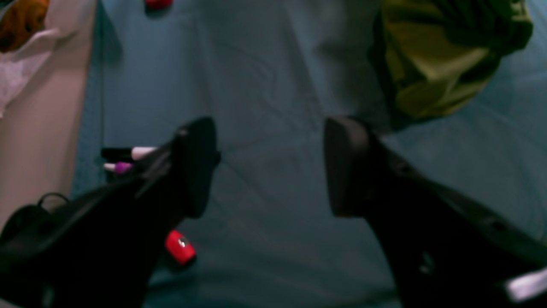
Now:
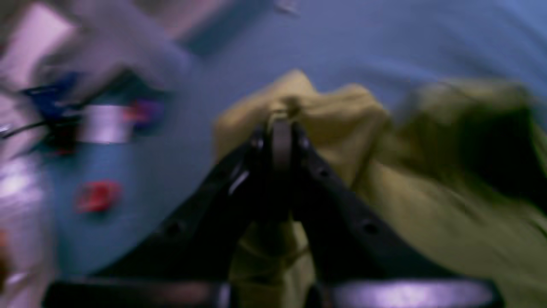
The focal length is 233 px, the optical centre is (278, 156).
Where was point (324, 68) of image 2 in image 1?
out of view
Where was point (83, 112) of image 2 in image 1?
out of view
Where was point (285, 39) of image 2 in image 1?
out of view
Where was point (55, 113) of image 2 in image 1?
out of view
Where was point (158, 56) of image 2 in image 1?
out of view
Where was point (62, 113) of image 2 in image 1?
out of view
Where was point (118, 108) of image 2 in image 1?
out of view
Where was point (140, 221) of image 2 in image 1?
[202, 31]
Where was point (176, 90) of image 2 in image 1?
out of view
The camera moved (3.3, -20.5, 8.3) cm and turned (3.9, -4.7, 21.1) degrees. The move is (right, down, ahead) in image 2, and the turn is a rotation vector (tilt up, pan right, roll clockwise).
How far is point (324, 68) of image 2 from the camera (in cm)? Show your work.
In image 1: out of view, so can't triangulate
Estimated depth ≈ 28.5 cm
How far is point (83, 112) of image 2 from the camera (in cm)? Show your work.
In image 1: out of view, so can't triangulate
Estimated depth ≈ 42.0 cm
